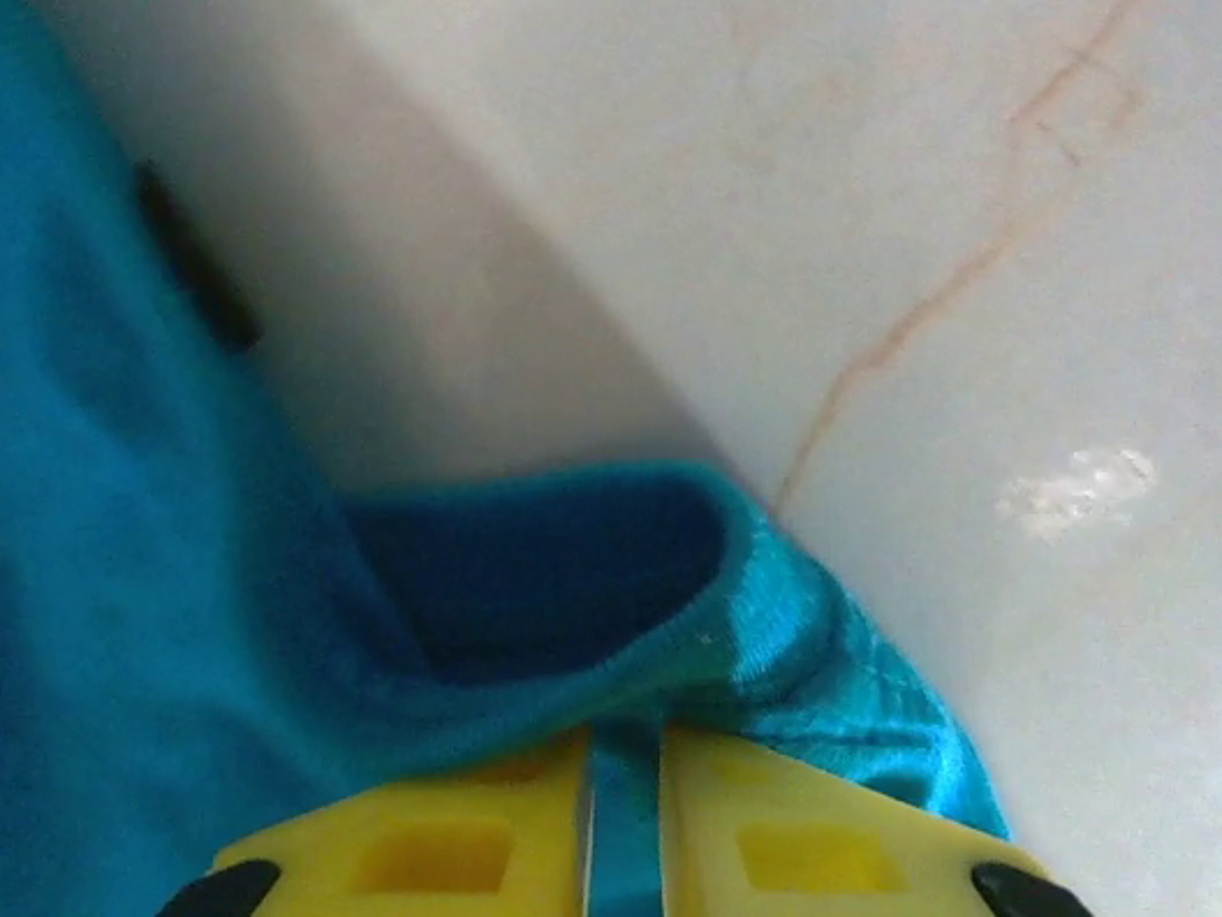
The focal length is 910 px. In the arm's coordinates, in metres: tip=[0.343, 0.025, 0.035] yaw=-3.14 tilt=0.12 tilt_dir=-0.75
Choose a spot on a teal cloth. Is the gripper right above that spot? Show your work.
Teal cloth: at (160, 649)
Spot straight below the gripper: (629, 765)
Gap right in the picture ~ -0.052 m
Gap up in the picture ~ 0.008 m
Picture right, in the arm's axes = (cos(yaw), sin(yaw)) = (cos(-3.14), sin(-3.14)) = (-1.000, -0.002)
Picture up, in the arm's axes = (-sin(yaw), cos(yaw)) = (0.002, -1.000)
Move = gap right * picture right + gap up * picture up = -0.052 * (-1.000, -0.002) + 0.008 * (0.002, -1.000) = (0.052, -0.008) m
Target = tip + move = (0.343, 0.025) + (0.052, -0.008) = (0.395, 0.017) m
Distance to move = sqrt(0.052**2 + (-0.008)**2) = 0.053 m
Lined up (within 0.02 m)? 0.053 >= 0.02, so no
